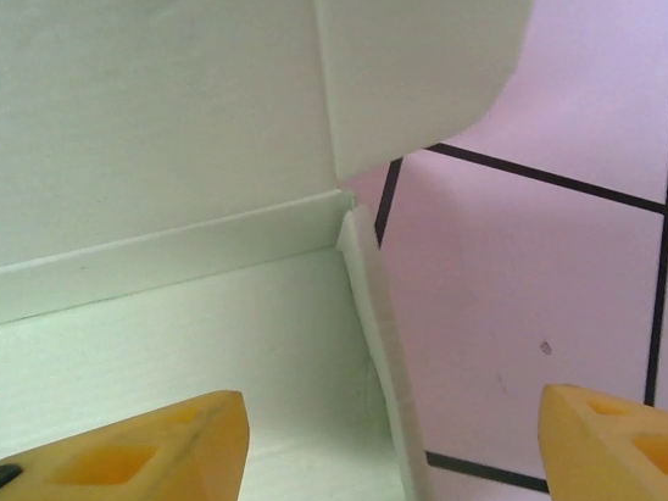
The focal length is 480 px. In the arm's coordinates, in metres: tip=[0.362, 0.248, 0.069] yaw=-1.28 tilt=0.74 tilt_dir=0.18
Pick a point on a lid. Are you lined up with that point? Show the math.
Lid: pixel (252, 103)
Where the gripper would land, going straight down: (372, 398)
Gap right in the image: about -0.027 m
Gap up in the image: about 0.056 m
Image right, in the arm's axes = (cos(yaw), sin(yaw)) = (cos(-1.28), sin(-1.28)) = (0.287, -0.958)
Image up, in the arm's axes = (-sin(yaw), cos(yaw)) = (0.958, 0.287)
Move = gap right * image right + gap up * image up = -0.027 * (0.287, -0.958) + 0.056 * (0.958, 0.287) = (0.046, 0.042) m
Goal = tip + move = (0.362, 0.248) + (0.046, 0.042) = (0.408, 0.290) m
Length of the move = sqrt(0.046^2 + 0.042^2) = 0.062 m
Lined up (within 0.02 m)? 0.062 >= 0.02, so no
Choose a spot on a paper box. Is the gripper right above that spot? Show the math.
Paper box: pixel (268, 301)
Where the gripper would land, going straight down: (372, 398)
Gap right in the image: about -0.033 m
Gap up in the image: about 0.030 m
Image right, in the arm's axes = (cos(yaw), sin(yaw)) = (cos(-1.28), sin(-1.28)) = (0.287, -0.958)
Image up, in the arm's axes = (-sin(yaw), cos(yaw)) = (0.958, 0.287)
Move = gap right * image right + gap up * image up = -0.033 * (0.287, -0.958) + 0.030 * (0.958, 0.287) = (0.019, 0.040) m
Goal = tip + move = (0.362, 0.248) + (0.019, 0.040) = (0.381, 0.288) m
Length of the move = sqrt(0.019^2 + 0.040^2) = 0.044 m
Lined up (within 0.02 m)? 0.044 >= 0.02, so no
